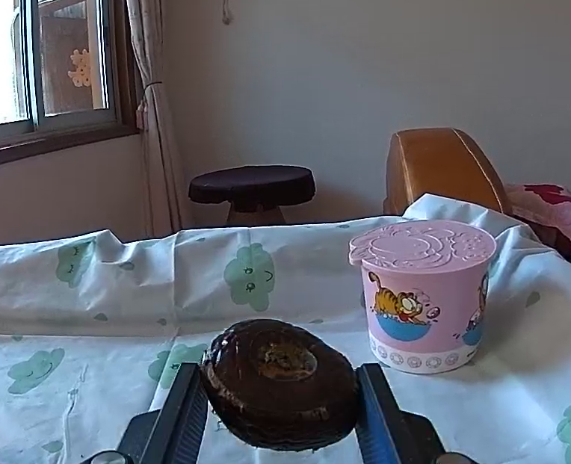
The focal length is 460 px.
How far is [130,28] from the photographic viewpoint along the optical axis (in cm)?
214.9

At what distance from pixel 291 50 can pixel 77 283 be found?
7.430 feet

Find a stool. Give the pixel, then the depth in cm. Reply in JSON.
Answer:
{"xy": [252, 186], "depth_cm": 205.7}

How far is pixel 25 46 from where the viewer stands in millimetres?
1649

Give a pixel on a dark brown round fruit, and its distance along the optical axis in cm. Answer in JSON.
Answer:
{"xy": [280, 384], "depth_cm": 10.6}

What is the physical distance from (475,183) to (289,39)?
1592 mm

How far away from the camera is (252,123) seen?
8.346ft

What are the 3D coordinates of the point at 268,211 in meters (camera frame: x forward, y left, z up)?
(2.200, 0.080, 0.097)

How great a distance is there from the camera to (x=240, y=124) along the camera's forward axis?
2559 millimetres

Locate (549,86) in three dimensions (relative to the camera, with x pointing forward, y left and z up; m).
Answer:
(2.090, -1.420, 0.800)

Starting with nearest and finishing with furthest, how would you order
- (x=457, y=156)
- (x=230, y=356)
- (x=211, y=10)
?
(x=230, y=356) → (x=457, y=156) → (x=211, y=10)

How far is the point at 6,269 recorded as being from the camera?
411 millimetres

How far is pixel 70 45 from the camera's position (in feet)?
6.529

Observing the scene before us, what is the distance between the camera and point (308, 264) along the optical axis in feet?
1.335

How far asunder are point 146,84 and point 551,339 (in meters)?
2.368

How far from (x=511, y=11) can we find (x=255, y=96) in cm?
150.8

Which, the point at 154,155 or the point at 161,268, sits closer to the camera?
the point at 161,268

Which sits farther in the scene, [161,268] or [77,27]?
[77,27]

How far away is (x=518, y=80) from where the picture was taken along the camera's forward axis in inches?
84.04
